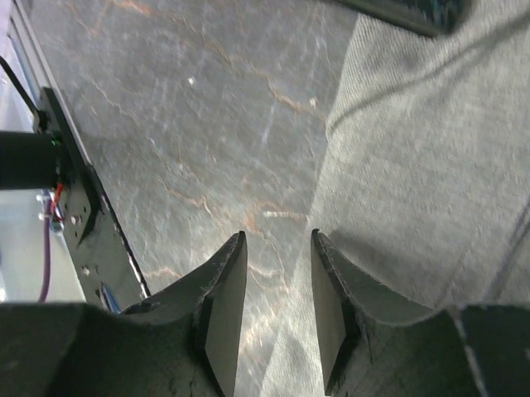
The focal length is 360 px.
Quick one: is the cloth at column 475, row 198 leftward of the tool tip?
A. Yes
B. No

B. No

